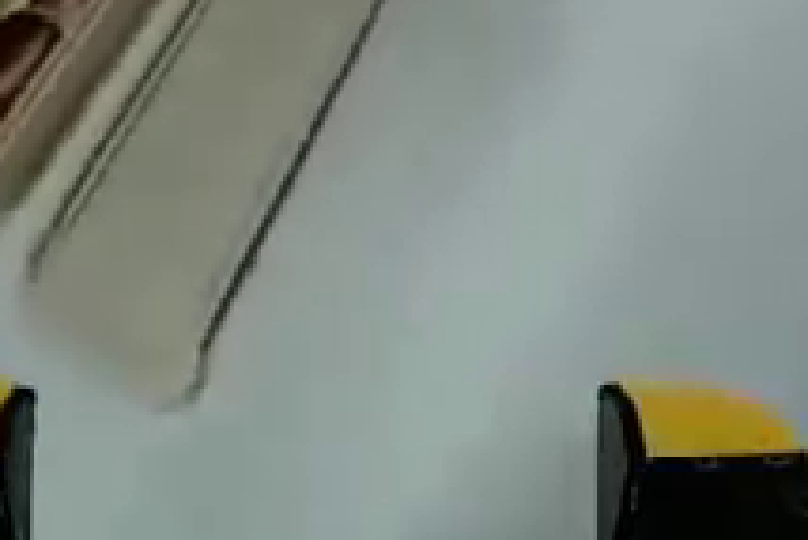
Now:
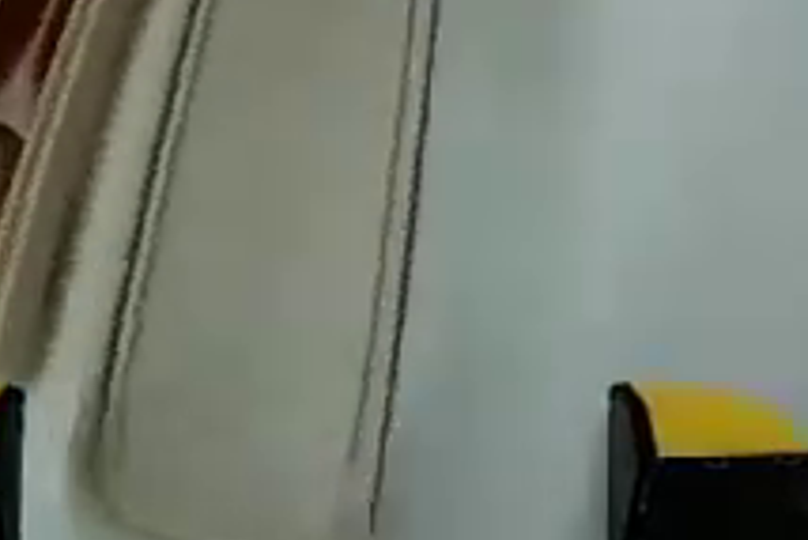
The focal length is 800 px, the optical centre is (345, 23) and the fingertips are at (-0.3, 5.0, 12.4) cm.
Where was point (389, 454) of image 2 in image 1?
[235, 314]
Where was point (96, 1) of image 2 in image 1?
out of view
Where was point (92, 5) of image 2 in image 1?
out of view
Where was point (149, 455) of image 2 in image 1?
[75, 278]
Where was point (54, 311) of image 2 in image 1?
[48, 154]
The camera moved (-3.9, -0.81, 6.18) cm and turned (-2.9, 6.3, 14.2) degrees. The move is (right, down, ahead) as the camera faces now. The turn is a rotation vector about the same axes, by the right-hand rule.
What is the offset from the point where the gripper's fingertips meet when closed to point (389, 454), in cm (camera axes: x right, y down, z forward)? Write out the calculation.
In image 1: (235, 314)
Lens distortion: noticeable, but triangulation still works here
With the camera's turn undone = (235, 314) rotated by (2.9, -6.3, -14.2) degrees = (218, 302)
Parallax in x = 218 - 389 = -171 px
Pixels from centre = 218 - 345 = -127 px
Depth = (focal length × move right - pixels from centre × move ahead) / parallax = (800 × (-3.9) - (-127) × 6.18) / (-171) = (-3120 - (-784.86)) / (-171) = -2335.14 / (-171) = 13.7 cm
Right of the camera ≈ 0.9 cm
Down from the camera ≈ 8.2 cm
From the fingertips = (right, down, depth) - fingertips = (0.9, 8.2, 13.7) - (-0.3, 5.0, 12.4) = (1.2, 3.2, 1.3) cm
Would closing now pinch that exact spot? no
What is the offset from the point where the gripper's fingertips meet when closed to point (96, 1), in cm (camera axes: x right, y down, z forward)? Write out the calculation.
In image 1: out of view, so can't triangulate
Depth by eye ≈ 17.5 cm
Right of the camera ≈ -5.6 cm
Down from the camera ≈ -0.5 cm
From the fingertips = (right, down, depth) - fingertips = (-5.6, -0.5, 17.5) - (-0.3, 5.0, 12.4) = (-5.3, -5.5, 5.1) cm
Would closing now pinch that exact spot? no
